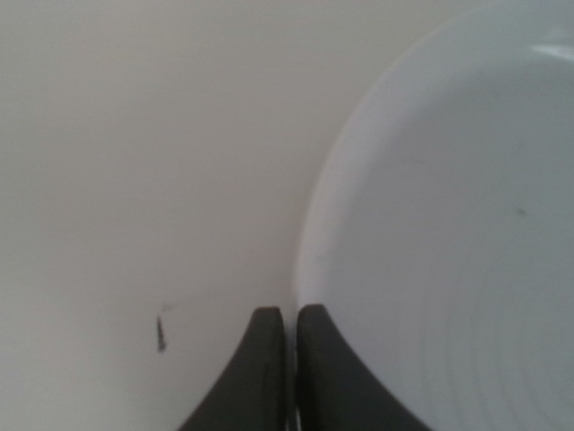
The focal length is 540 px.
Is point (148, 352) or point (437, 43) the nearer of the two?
point (148, 352)

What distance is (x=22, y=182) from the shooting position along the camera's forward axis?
0.142 metres

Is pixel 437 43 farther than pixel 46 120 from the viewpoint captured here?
Yes

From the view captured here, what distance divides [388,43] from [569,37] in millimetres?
55

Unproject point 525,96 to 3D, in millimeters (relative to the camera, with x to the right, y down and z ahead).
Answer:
(71, -36, 163)

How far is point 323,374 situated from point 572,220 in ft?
0.344

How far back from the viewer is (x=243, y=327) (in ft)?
0.468

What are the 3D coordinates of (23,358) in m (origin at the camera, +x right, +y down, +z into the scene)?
(-0.064, 0.035, 0.132)

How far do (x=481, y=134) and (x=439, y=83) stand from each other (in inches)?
0.78

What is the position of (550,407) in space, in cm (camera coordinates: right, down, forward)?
(7.0, 5.1, 14.5)

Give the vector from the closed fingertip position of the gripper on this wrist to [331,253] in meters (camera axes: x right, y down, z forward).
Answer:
(0.009, -0.019, 0.028)

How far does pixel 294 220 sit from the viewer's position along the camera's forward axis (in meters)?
0.152

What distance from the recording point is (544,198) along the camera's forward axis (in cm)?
15.6

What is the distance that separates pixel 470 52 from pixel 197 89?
0.273ft

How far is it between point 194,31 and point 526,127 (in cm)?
10.2

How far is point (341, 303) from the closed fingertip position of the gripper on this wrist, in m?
0.027

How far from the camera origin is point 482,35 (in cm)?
16.8

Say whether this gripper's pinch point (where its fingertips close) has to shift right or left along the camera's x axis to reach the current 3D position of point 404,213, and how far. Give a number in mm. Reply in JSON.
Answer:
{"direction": "right", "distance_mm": 30}

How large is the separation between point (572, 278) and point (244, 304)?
3.62 inches

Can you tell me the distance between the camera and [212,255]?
5.74 inches

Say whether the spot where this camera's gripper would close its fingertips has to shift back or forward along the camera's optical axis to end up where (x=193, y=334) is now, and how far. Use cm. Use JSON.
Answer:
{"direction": "forward", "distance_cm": 2.1}

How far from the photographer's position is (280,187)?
154mm

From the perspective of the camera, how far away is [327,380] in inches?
3.40

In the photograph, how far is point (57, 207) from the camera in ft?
0.465
